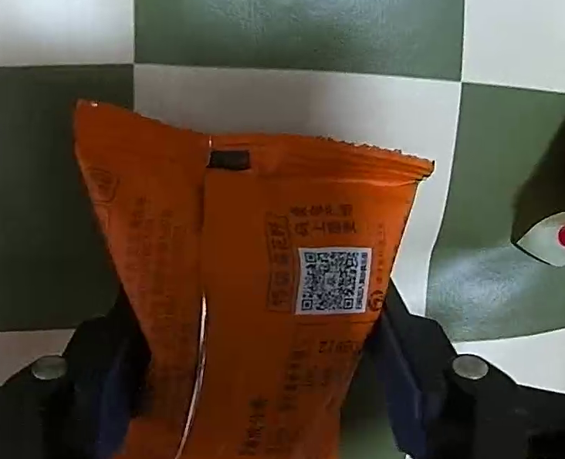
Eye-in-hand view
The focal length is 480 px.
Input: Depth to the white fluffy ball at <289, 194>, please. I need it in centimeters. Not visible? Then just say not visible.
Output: not visible
